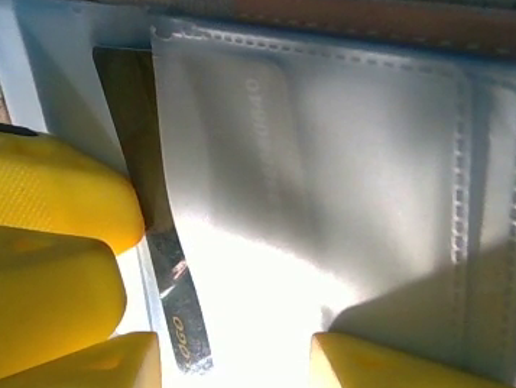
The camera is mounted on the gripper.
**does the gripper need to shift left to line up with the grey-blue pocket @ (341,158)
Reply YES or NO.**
NO

